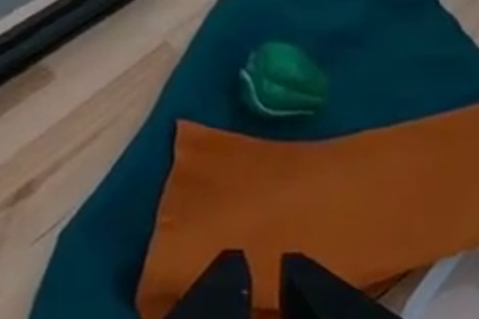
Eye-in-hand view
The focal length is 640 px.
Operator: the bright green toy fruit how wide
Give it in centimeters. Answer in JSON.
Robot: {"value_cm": 5.4}
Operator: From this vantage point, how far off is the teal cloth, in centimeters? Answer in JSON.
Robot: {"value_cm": 47.7}
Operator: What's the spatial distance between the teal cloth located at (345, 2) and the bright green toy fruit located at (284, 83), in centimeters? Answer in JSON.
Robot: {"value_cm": 11.9}
